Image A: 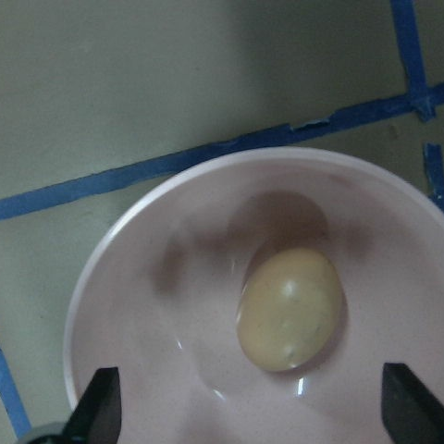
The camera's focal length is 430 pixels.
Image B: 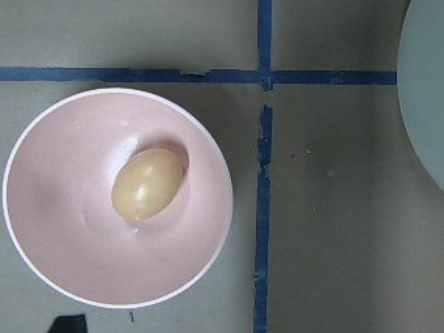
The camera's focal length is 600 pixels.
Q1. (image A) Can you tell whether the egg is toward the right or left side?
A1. right

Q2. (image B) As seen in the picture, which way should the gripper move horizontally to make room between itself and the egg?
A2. right

